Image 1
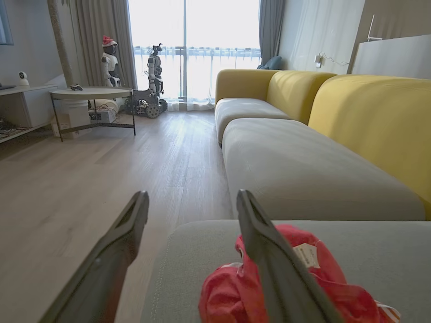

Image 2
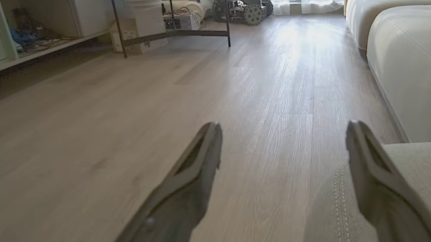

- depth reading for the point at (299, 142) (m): 1.03
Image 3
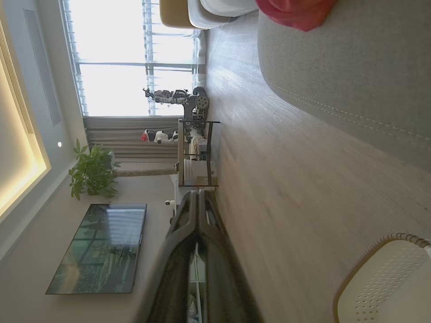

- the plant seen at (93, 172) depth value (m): 2.99
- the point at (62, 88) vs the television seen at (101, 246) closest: television seen at (101, 246)
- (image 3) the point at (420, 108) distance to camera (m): 0.19
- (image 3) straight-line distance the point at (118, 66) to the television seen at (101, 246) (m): 2.88
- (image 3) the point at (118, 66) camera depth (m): 3.62
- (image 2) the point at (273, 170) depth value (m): 0.92
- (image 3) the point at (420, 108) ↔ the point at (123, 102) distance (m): 4.22
